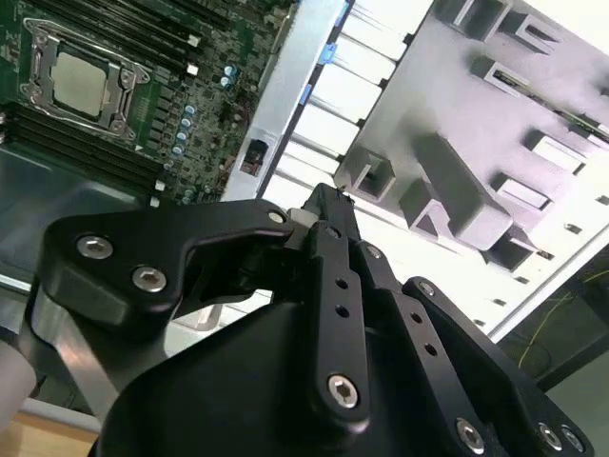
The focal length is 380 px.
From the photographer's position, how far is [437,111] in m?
0.335

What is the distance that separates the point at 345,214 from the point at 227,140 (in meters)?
0.229

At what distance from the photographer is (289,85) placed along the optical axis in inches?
6.81

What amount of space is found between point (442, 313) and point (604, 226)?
40.6cm

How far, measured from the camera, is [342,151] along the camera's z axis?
36.5 centimetres

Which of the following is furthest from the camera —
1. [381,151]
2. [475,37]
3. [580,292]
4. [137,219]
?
[580,292]

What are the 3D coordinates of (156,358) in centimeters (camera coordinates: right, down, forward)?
(-2.8, 2.5, 7.0)

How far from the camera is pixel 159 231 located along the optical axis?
0.085 meters

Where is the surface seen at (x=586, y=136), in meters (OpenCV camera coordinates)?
(0.243, -0.077, 0.319)

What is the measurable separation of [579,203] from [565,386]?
1.792m

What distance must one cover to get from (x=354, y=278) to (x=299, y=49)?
0.373 feet

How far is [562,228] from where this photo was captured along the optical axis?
1.321 feet

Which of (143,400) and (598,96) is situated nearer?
(143,400)

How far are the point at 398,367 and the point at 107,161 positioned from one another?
1.174 ft

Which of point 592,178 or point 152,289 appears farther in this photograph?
point 592,178

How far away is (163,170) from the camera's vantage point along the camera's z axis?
35.7cm

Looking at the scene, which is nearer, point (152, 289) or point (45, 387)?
point (152, 289)

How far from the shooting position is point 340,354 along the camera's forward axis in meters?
0.070

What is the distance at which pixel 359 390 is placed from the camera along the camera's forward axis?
0.065 meters

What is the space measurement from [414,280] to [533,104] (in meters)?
0.295

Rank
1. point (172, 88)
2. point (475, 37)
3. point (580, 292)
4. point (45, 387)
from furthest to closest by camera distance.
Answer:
point (45, 387)
point (580, 292)
point (172, 88)
point (475, 37)

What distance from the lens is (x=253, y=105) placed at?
0.327 metres

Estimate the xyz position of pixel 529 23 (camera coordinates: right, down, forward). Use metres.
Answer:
(0.167, -0.150, 0.275)
